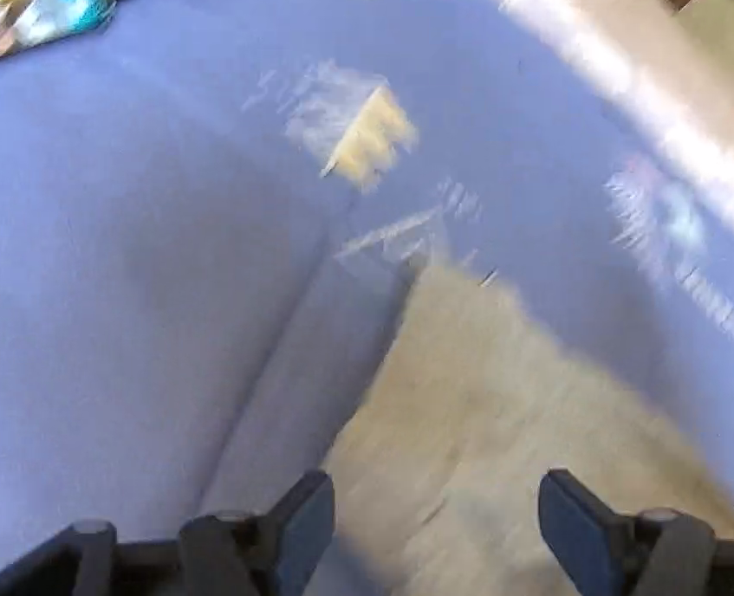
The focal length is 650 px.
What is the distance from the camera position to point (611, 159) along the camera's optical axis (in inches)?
27.03

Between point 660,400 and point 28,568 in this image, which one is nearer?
point 28,568

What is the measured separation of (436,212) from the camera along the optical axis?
1.296 ft

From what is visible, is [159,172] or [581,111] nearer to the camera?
[159,172]

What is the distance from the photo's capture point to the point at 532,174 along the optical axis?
0.521m

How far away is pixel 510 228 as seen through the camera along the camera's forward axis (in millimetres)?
440

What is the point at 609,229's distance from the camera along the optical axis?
0.554 m

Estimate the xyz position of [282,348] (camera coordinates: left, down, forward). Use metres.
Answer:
(0.034, 0.020, 0.260)

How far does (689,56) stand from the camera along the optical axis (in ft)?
3.724

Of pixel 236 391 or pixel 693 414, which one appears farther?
pixel 693 414

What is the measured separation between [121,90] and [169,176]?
0.061 m

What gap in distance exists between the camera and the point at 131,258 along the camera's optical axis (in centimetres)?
24.0

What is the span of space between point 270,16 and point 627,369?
1.170 feet

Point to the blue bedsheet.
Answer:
(40, 260)

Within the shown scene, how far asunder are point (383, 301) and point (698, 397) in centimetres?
31.3

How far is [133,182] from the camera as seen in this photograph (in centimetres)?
26.5

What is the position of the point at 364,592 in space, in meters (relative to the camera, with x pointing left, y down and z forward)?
(0.003, 0.103, 0.210)

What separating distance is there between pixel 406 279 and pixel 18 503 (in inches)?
8.85
